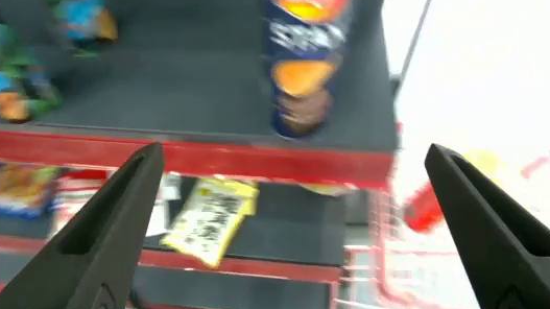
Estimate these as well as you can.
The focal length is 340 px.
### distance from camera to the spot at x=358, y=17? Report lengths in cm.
44.8

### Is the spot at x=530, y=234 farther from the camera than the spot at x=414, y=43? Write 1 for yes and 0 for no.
0

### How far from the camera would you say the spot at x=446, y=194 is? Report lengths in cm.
11.2

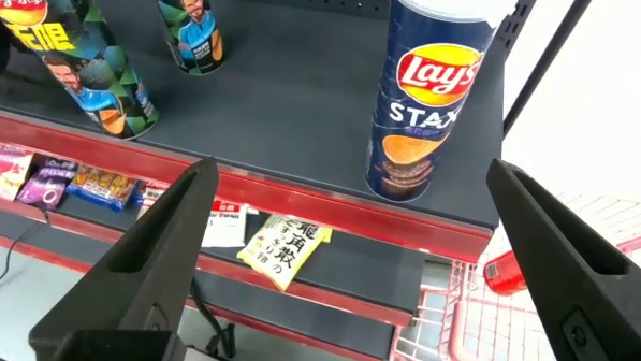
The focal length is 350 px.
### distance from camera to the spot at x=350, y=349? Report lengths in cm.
100.5

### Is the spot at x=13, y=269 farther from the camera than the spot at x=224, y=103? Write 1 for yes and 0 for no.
1

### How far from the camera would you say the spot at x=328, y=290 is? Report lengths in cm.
70.1

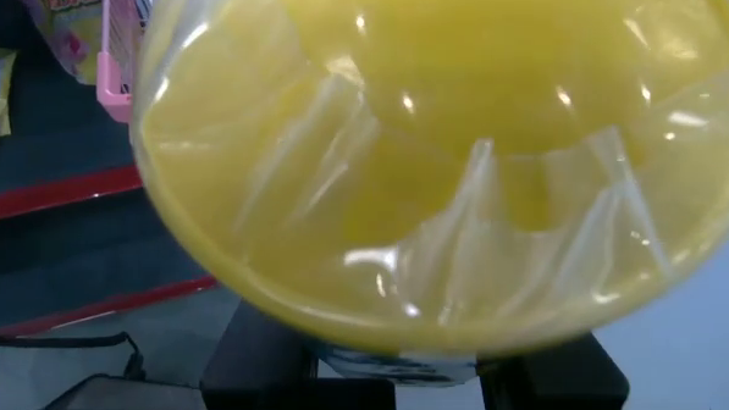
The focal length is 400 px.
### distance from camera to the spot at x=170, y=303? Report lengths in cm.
100.0

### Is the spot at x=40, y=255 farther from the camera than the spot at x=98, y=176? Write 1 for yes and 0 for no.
1

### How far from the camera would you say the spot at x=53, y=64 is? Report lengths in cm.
67.4

